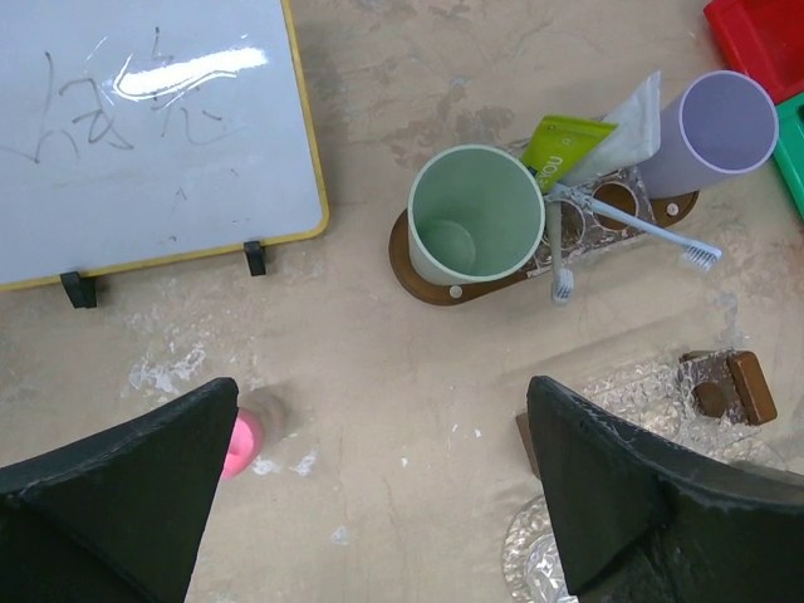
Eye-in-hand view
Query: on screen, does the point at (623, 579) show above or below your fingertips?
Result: The point at (623, 579) appears below the fingertips in the photo.
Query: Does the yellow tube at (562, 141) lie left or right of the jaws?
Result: The yellow tube at (562, 141)? right.
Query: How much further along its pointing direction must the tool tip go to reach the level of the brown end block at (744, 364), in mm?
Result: 147 mm.
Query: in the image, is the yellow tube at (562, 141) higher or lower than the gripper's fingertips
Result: In the image, the yellow tube at (562, 141) appears higher than the gripper's fingertips.
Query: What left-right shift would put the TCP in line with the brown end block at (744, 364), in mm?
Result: Probably 284 mm right.
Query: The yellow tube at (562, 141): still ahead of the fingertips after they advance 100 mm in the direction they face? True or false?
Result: True
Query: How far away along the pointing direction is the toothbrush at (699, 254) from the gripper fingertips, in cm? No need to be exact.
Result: 16 cm.
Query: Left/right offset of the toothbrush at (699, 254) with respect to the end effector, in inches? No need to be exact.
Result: About 8 in right, I think.
